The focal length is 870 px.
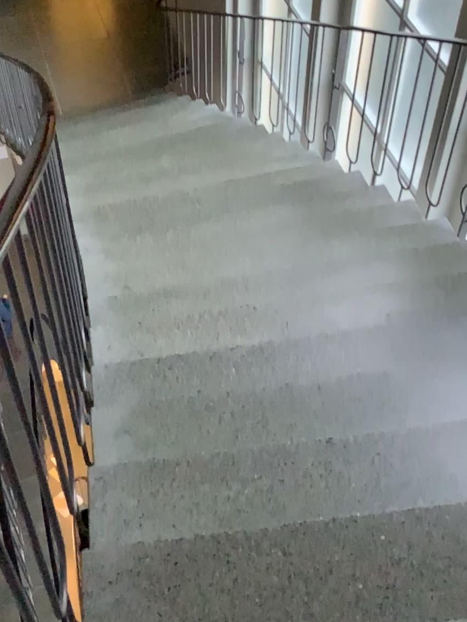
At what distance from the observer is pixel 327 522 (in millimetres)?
1827

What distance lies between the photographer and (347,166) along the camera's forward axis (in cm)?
498

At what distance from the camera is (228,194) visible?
4.75 meters

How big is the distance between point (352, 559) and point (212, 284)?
1771mm

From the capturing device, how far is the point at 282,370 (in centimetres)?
261

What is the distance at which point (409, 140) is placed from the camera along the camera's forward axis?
4416 millimetres

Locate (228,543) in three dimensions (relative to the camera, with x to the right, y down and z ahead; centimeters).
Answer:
(-1, 47, 178)

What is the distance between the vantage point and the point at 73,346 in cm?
203

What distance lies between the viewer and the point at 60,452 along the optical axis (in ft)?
5.59

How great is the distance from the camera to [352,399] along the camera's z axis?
2.40 metres

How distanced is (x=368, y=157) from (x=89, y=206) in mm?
1548

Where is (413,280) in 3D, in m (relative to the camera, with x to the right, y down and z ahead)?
(0.67, -0.11, 3.25)

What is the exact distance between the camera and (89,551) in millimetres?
1778

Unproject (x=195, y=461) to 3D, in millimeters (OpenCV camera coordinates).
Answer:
(-92, 370, 2144)
